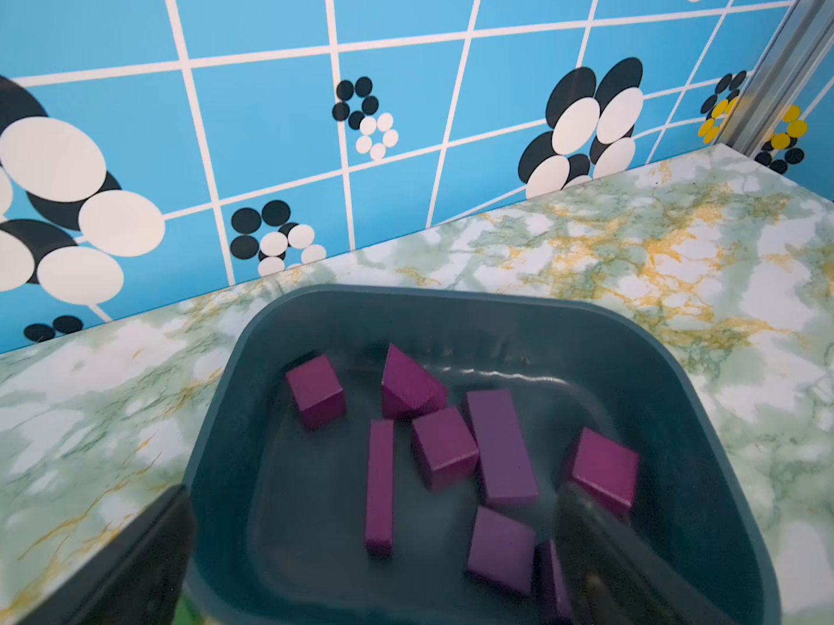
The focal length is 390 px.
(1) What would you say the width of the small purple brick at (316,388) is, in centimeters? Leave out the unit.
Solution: 2.9
